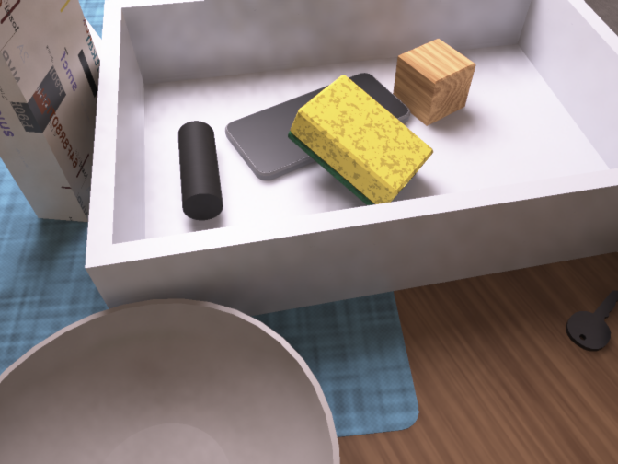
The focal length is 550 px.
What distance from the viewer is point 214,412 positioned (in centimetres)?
30.4

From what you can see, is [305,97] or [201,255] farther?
[305,97]

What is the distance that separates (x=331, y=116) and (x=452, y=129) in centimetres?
12.7

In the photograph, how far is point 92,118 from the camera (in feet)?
1.274

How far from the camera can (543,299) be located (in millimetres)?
352

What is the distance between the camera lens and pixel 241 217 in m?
0.393

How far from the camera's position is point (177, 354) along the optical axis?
0.311 m

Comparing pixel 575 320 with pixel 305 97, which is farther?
pixel 305 97

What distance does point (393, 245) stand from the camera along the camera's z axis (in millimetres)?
316

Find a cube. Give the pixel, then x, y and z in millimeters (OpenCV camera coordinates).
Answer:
(433,81), at (96, -116, 419)

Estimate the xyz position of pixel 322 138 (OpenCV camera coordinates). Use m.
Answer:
(0.009, -0.064, 0.375)

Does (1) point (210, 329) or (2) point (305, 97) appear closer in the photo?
(1) point (210, 329)

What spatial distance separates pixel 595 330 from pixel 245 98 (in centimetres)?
32.5

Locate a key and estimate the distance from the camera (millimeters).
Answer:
(592,325), 336 millimeters

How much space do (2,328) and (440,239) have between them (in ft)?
0.892

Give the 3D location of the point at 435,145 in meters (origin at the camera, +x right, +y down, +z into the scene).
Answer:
(0.102, -0.069, 0.438)

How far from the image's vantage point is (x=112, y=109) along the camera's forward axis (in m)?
0.357

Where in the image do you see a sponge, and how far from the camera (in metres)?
[359, 142], 0.375 metres

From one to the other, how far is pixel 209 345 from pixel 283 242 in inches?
2.86

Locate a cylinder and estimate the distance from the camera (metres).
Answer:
[199, 171], 0.384 metres

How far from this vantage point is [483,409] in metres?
0.308
